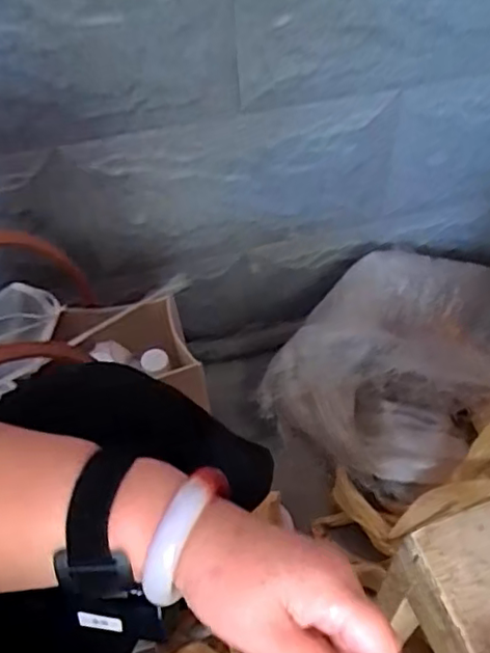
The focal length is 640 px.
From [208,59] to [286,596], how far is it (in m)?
0.62

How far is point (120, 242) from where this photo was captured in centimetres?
87.0

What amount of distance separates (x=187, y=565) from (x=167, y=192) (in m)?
0.61

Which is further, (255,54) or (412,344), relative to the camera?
(412,344)

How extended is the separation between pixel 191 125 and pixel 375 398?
39.8 cm

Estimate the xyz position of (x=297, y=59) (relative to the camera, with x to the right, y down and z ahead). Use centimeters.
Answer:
(6.1, -28.0, 75.5)

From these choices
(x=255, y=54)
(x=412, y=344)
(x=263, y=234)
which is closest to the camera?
(x=255, y=54)

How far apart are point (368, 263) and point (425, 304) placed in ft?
0.35

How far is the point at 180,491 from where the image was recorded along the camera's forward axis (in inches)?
11.95

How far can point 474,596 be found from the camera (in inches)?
13.74

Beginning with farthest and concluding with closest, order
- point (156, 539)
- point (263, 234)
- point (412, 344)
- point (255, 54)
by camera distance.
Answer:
1. point (263, 234)
2. point (412, 344)
3. point (255, 54)
4. point (156, 539)

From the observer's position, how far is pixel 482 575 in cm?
35.7

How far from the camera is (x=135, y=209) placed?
838 mm

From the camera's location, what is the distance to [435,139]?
0.89 meters

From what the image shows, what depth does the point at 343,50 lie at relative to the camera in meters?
0.77

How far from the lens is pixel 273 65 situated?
0.75 meters

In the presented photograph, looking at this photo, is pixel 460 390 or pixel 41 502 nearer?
pixel 41 502

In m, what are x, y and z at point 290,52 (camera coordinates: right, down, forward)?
(0.053, -0.284, 0.747)

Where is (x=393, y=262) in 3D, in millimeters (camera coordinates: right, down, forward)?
(215, -87, 925)

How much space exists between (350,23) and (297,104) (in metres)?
0.10

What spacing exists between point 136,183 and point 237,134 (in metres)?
0.13

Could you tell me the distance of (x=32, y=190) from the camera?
2.591ft

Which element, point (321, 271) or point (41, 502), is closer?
point (41, 502)
